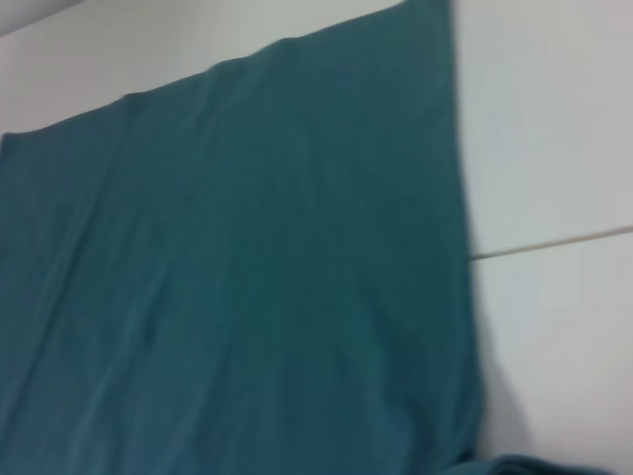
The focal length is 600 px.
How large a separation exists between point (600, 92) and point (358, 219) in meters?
0.179

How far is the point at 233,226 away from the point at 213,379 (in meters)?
0.129

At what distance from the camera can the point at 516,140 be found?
0.403 metres

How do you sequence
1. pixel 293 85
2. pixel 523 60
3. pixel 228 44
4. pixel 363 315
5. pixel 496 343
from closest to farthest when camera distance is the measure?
pixel 496 343 < pixel 363 315 < pixel 523 60 < pixel 293 85 < pixel 228 44

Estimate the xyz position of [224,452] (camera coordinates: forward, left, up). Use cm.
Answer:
(35.4, 5.8, -12.4)

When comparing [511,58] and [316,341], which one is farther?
[511,58]

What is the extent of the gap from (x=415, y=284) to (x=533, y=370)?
0.087 metres

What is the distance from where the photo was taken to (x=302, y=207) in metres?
0.450

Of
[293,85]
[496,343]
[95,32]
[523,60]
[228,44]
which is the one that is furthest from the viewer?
[95,32]

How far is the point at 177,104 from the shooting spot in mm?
610

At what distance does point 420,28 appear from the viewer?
521 mm

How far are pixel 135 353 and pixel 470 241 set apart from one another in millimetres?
247

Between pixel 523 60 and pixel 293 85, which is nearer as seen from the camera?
pixel 523 60

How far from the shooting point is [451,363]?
32.8 cm

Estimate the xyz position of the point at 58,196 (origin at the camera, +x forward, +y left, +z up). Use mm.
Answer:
(598, 261, 44)

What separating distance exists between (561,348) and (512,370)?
27mm

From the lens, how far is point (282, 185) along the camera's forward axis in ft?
1.558

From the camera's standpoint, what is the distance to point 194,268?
0.459 meters

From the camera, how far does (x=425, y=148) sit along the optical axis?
1.422 ft

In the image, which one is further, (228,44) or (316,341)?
(228,44)

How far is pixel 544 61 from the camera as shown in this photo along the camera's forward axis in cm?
43.8

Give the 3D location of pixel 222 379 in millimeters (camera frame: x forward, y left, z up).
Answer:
(386, 64, -89)

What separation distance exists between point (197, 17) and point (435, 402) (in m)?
0.572
